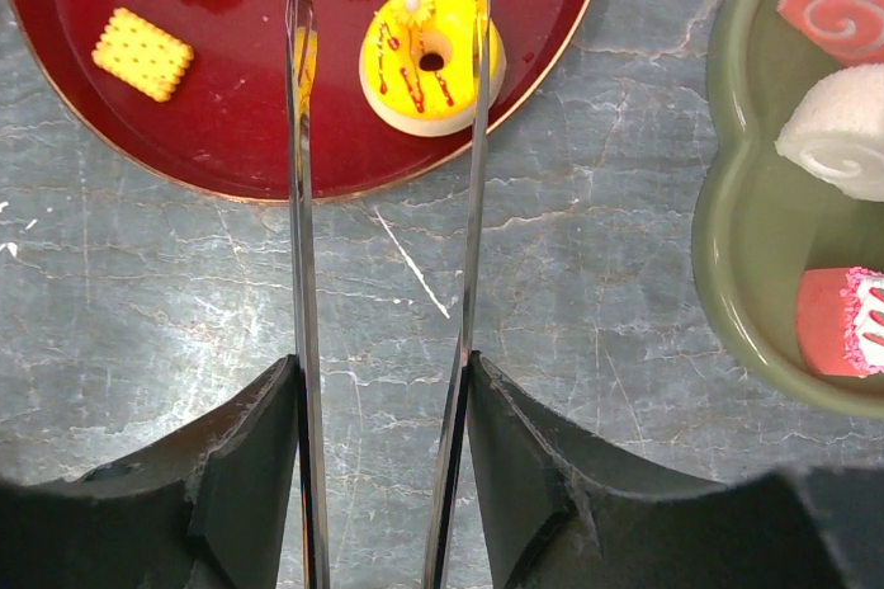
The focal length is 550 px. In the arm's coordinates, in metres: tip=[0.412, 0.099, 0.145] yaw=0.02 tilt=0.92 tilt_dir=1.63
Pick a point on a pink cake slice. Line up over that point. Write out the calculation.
Pink cake slice: pixel (868, 31)
Where the gripper would land: (402, 345)
Gap right in the picture ~ 0.208 m
Gap up in the picture ~ 0.140 m
Picture right, in the arm's axes = (cos(yaw), sin(yaw)) = (cos(0.02), sin(0.02)) = (1.000, 0.020)
Picture up, in the arm's axes = (-sin(yaw), cos(yaw)) = (-0.020, 1.000)
Move = gap right * picture right + gap up * picture up = 0.208 * (1.000, 0.020) + 0.140 * (-0.020, 1.000) = (0.205, 0.144) m
New position = tip + move = (0.412, 0.099) + (0.205, 0.144) = (0.617, 0.243) m
Distance to move = sqrt(0.205**2 + 0.144**2) = 0.251 m
Lined up before the move (within 0.02 m)? 0.251 >= 0.02, so no
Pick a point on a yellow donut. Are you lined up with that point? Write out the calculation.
Yellow donut: pixel (416, 57)
Where the gripper would land: (402, 345)
Gap right in the picture ~ 0.009 m
Gap up in the picture ~ 0.135 m
Picture right, in the arm's axes = (cos(yaw), sin(yaw)) = (cos(0.02), sin(0.02)) = (1.000, 0.020)
Picture up, in the arm's axes = (-sin(yaw), cos(yaw)) = (-0.020, 1.000)
Move = gap right * picture right + gap up * picture up = 0.009 * (1.000, 0.020) + 0.135 * (-0.020, 1.000) = (0.006, 0.135) m
New position = tip + move = (0.412, 0.099) + (0.006, 0.135) = (0.418, 0.234) m
Distance to move = sqrt(0.006**2 + 0.135**2) = 0.135 m
Lined up (within 0.02 m)? 0.135 >= 0.02, so no
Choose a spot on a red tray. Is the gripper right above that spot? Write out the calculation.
Red tray: pixel (207, 138)
Where the gripper would land: (402, 345)
Gap right in the picture ~ -0.102 m
Gap up in the picture ~ 0.108 m
Picture right, in the arm's axes = (cos(yaw), sin(yaw)) = (cos(0.02), sin(0.02)) = (1.000, 0.020)
Picture up, in the arm's axes = (-sin(yaw), cos(yaw)) = (-0.020, 1.000)
Move = gap right * picture right + gap up * picture up = -0.102 * (1.000, 0.020) + 0.108 * (-0.020, 1.000) = (-0.104, 0.106) m
New position = tip + move = (0.412, 0.099) + (-0.104, 0.106) = (0.308, 0.205) m
Distance to move = sqrt((-0.104)**2 + 0.106**2) = 0.148 m
Lined up (within 0.02 m)? 0.148 >= 0.02, so no
